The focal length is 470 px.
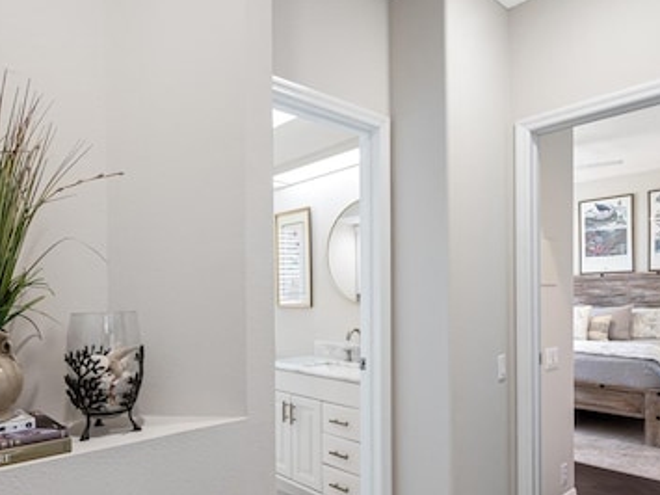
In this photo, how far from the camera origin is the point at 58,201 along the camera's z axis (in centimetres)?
127

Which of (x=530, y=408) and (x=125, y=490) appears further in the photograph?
(x=530, y=408)

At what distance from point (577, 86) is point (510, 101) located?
0.93 ft

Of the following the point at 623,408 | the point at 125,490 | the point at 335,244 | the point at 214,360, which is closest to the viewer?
the point at 125,490

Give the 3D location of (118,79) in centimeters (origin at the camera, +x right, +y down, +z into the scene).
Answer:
(-66, -52, 141)

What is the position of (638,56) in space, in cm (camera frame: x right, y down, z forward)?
(123, -77, 234)

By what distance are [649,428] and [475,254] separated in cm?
304

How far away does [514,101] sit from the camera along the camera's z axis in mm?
2665

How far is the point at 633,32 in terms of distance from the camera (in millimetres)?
2369

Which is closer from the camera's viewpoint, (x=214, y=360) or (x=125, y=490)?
(x=125, y=490)

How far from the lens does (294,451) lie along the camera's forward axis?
2815 millimetres

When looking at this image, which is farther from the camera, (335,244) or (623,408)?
(623,408)

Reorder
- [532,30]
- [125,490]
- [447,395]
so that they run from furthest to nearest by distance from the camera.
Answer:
1. [532,30]
2. [447,395]
3. [125,490]

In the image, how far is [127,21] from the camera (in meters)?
1.42

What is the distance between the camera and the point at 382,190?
2.39 m

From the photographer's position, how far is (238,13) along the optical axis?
1421 mm

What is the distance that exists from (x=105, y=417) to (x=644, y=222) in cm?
673

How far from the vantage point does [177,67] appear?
1.40 m

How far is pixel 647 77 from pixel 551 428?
5.96 feet

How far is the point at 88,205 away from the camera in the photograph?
1.34 meters

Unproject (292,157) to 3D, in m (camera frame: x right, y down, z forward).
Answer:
(-0.31, -0.64, 3.52)

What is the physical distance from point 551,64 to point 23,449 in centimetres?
269

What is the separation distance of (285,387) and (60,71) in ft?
7.16
